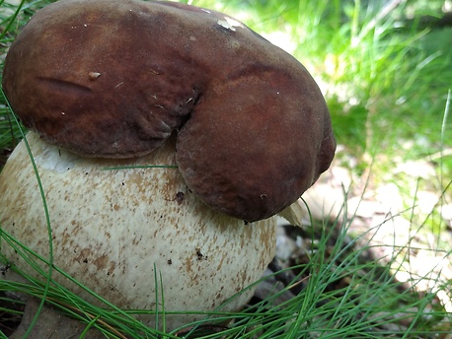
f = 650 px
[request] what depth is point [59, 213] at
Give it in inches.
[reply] 7.9 in
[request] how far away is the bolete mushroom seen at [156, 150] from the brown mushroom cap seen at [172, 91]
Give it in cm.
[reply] 2.1 cm
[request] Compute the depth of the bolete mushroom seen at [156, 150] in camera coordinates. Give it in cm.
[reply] 20.4 cm
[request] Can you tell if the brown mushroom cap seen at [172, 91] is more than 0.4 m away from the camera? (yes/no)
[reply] No
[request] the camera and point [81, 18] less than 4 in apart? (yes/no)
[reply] No
